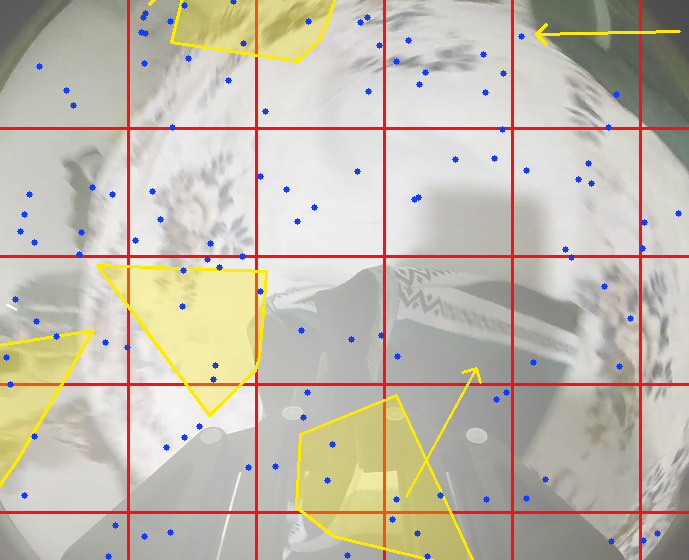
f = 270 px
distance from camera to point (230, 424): 8in
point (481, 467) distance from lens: 2in
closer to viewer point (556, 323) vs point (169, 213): point (556, 323)
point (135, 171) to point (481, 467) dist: 21in
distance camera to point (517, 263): 6in
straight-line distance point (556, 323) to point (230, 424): 10in
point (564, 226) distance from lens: 5in
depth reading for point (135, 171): 12in
